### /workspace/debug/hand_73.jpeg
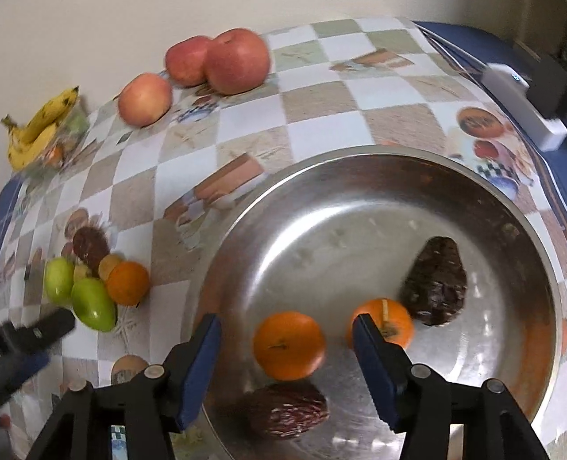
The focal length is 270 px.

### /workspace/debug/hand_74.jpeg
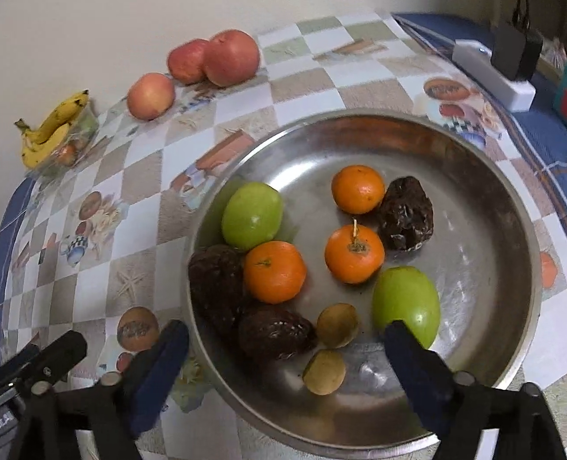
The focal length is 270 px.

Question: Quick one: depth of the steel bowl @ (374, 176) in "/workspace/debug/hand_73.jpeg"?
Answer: 17.4 cm

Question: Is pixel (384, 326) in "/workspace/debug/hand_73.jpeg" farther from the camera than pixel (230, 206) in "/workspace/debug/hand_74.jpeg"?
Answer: nope

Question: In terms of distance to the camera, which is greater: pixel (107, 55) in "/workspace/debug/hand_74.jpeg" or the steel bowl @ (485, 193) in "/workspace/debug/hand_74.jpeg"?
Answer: pixel (107, 55) in "/workspace/debug/hand_74.jpeg"

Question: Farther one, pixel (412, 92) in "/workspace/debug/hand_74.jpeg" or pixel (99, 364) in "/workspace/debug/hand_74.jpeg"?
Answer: pixel (412, 92) in "/workspace/debug/hand_74.jpeg"

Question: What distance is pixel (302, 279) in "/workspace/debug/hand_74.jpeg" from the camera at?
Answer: 16.1 cm

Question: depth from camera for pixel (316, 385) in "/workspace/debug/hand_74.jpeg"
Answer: 13.1 cm

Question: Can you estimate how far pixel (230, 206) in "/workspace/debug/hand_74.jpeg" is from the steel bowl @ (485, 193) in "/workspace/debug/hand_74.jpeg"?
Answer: 17.9 cm

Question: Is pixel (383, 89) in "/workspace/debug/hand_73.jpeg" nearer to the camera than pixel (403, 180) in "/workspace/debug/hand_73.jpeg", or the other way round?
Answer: pixel (403, 180) in "/workspace/debug/hand_73.jpeg"

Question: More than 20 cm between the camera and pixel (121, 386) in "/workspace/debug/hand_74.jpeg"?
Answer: nope

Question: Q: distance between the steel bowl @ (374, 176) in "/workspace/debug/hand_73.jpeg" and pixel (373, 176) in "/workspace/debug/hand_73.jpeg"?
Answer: 0.1 cm

